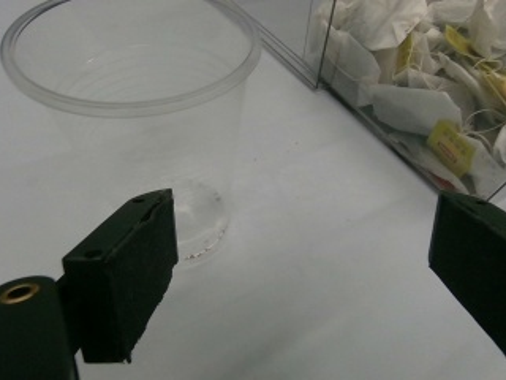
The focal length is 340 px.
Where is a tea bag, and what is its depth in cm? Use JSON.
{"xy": [413, 119], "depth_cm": 19.3}
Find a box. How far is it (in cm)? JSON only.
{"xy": [468, 76], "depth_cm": 16.8}
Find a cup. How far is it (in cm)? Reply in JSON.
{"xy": [136, 67], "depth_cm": 13.4}
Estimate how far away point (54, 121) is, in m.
0.208
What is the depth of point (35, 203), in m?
0.170
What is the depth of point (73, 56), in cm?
11.6
